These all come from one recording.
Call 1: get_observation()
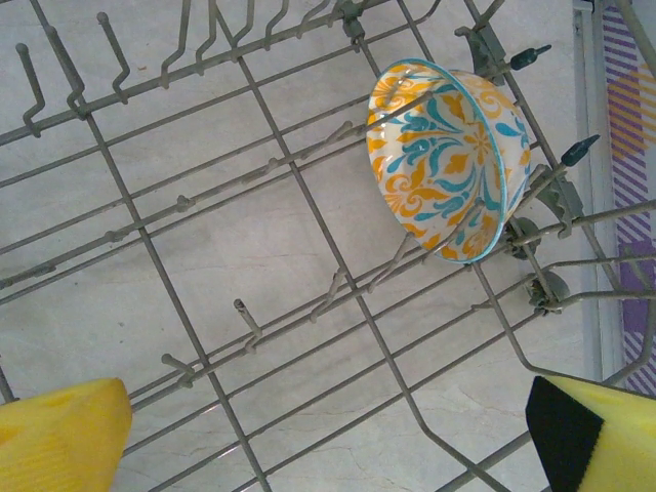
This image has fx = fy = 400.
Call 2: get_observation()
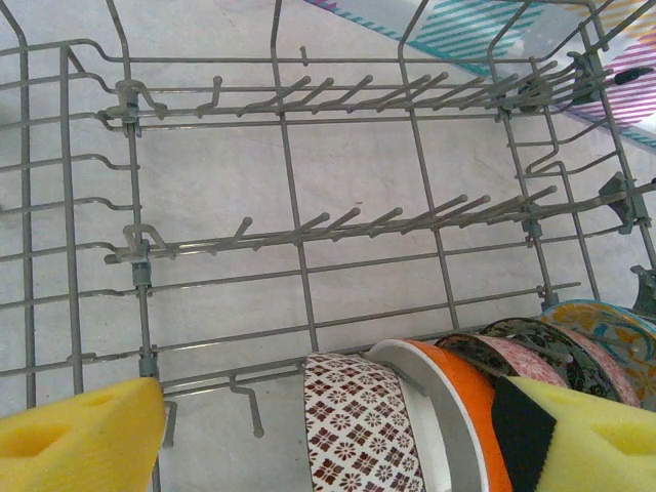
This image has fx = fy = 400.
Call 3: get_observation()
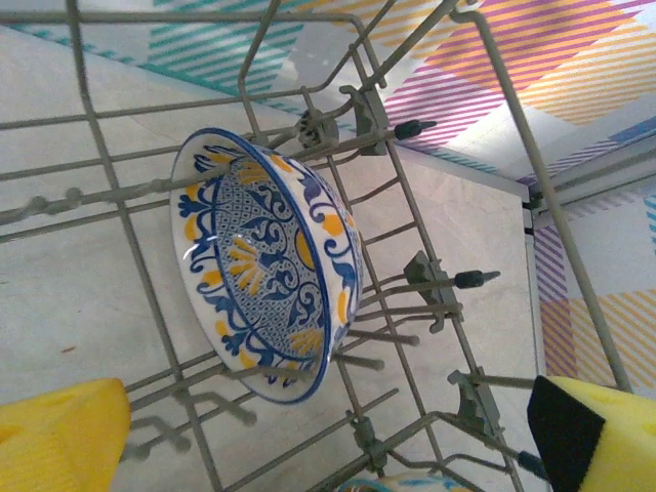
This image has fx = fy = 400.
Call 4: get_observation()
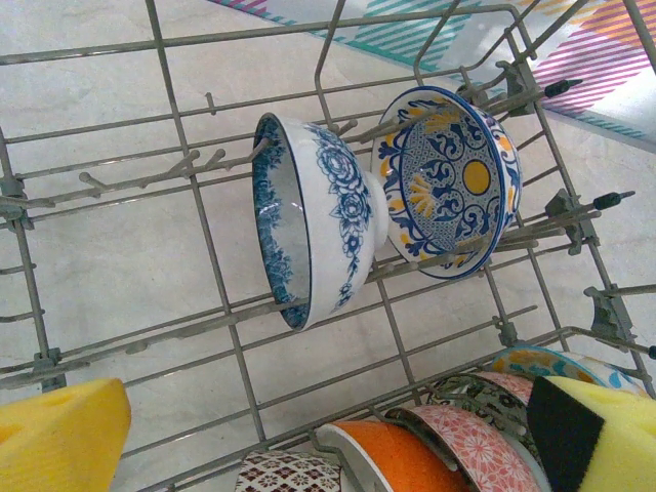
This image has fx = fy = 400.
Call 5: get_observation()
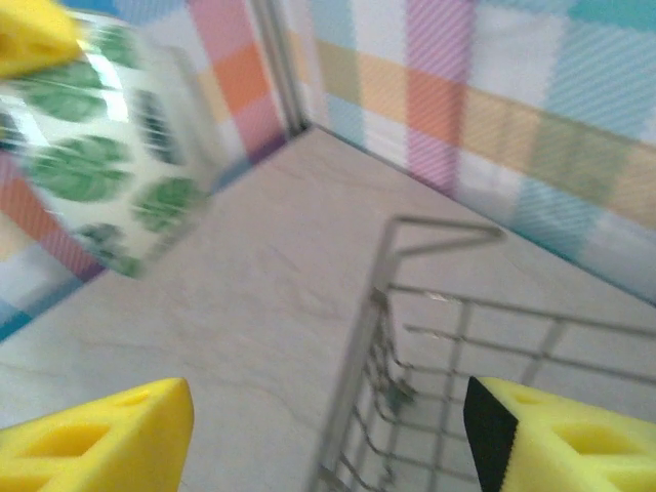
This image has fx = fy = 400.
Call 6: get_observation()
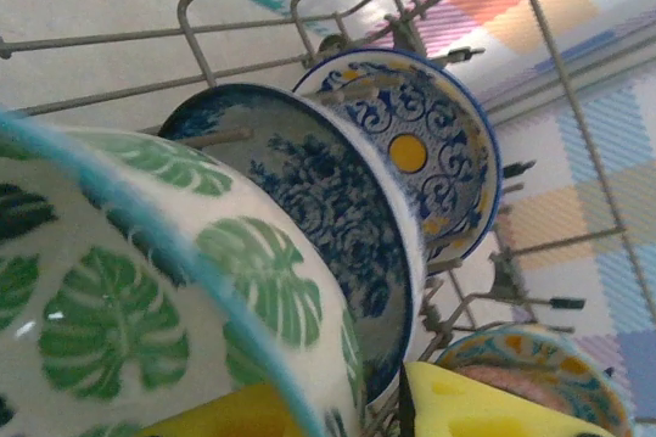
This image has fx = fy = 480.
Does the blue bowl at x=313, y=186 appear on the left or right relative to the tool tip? left
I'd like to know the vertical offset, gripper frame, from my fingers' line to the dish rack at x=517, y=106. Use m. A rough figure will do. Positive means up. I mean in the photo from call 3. +0.05
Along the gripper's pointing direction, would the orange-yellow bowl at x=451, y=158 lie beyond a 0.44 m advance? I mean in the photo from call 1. no
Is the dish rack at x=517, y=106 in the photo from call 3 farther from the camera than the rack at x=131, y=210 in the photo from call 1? no
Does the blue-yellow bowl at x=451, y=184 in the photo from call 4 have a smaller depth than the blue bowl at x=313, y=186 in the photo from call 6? no
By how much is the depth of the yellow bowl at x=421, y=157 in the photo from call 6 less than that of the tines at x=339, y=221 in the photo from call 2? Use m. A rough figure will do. 0.05
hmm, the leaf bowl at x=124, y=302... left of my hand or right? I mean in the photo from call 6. left
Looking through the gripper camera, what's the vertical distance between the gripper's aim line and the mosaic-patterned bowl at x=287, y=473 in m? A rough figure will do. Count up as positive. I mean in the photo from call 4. -0.11
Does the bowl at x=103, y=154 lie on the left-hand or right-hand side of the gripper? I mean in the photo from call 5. left
